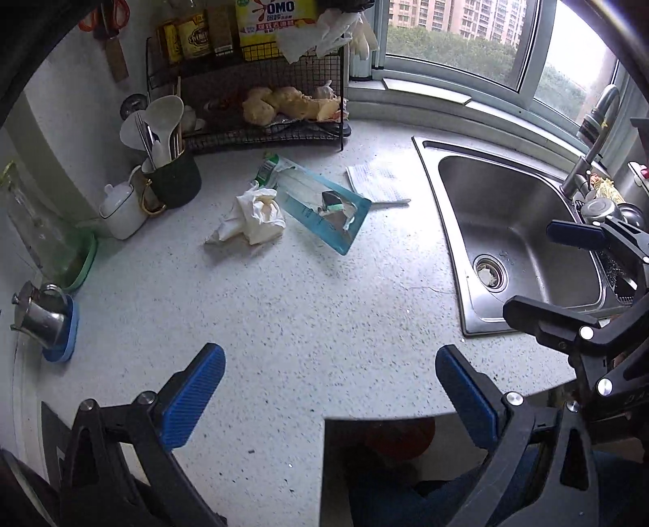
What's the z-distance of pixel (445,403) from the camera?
210 millimetres
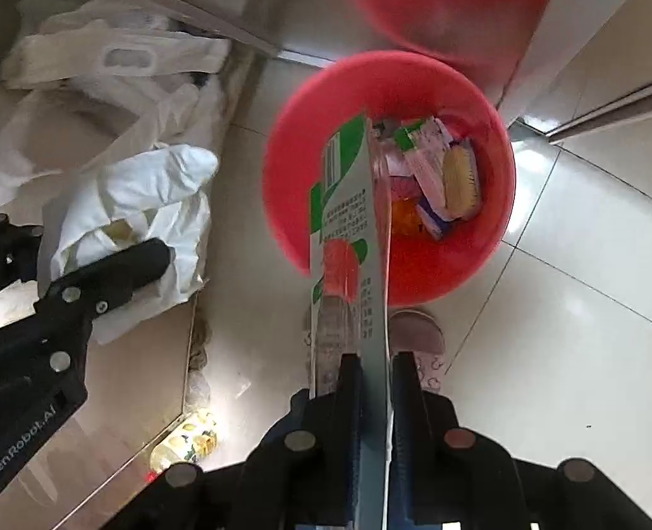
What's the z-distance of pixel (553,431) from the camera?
531 millimetres
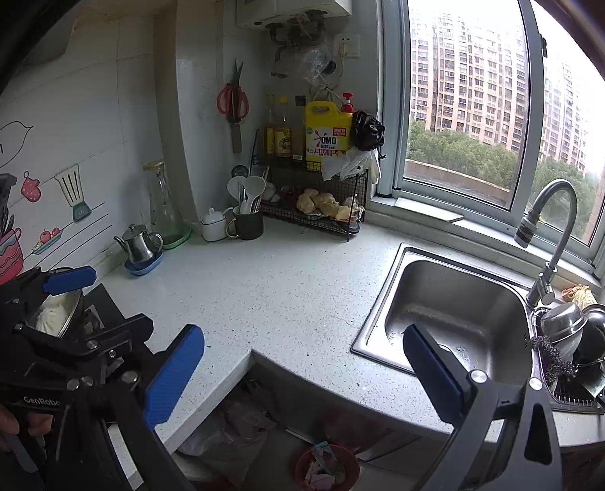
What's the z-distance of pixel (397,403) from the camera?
288 millimetres
